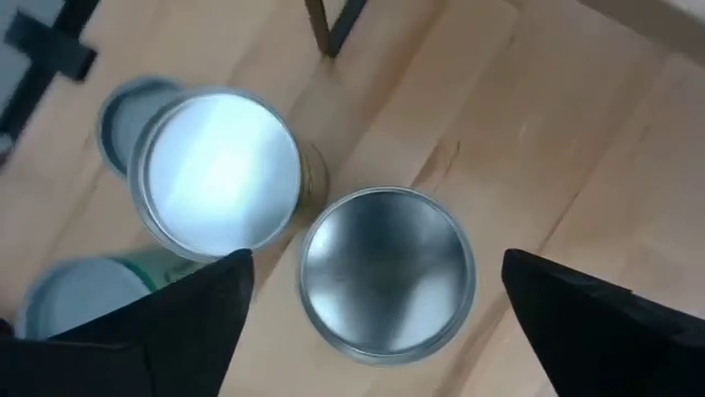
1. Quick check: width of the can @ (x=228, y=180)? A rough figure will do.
3 inches
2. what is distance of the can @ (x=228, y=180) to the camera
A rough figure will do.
5 inches
